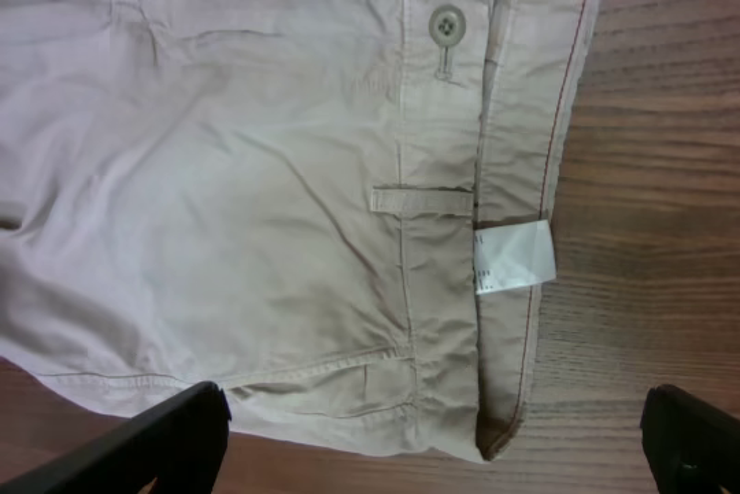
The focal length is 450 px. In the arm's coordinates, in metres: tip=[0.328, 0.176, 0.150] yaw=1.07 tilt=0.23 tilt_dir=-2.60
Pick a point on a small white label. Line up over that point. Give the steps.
Small white label: at (513, 247)
Going straight down, the gripper lands at: (493, 221)
Gap right in the picture ≈ 0.011 m
Gap up in the picture ≈ -0.014 m
Picture right, in the arm's axes = (cos(yaw), sin(yaw)) = (cos(1.07), sin(1.07)) = (0.480, 0.877)
Picture up, in the arm's axes = (-sin(yaw), cos(yaw)) = (-0.877, 0.480)
Move = gap right × picture right + gap up × picture up = 0.011 × (0.480, 0.877) + (-0.014) × (-0.877, 0.480) = (0.018, 0.003) m
Goal = tip + move = (0.328, 0.176) + (0.018, 0.003) = (0.346, 0.179) m
Length of the move = √(0.018² + 0.003²) = 0.018 m
Already lined up (within 0.02 m)? 0.018 < 0.02, so yes
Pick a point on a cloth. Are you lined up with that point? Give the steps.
Cloth: at (256, 172)
Going straight down, the gripper lands at: (493, 221)
Gap right in the picture ≈ -0.143 m
Gap up in the picture ≈ 0.021 m
Picture right, in the arm's axes = (cos(yaw), sin(yaw)) = (cos(1.07), sin(1.07)) = (0.480, 0.877)
Picture up, in the arm's axes = (-sin(yaw), cos(yaw)) = (-0.877, 0.480)
Move = gap right × picture right + gap up × picture up = -0.143 × (0.480, 0.877) + 0.021 × (-0.877, 0.480) = (-0.087, -0.115) m
Goal = tip + move = (0.328, 0.176) + (-0.087, -0.115) = (0.241, 0.061) m
Length of the move = √((-0.087)² + (-0.115)²) = 0.144 m
Lined up (within 0.02 m)? 0.144 ≥ 0.02, so no
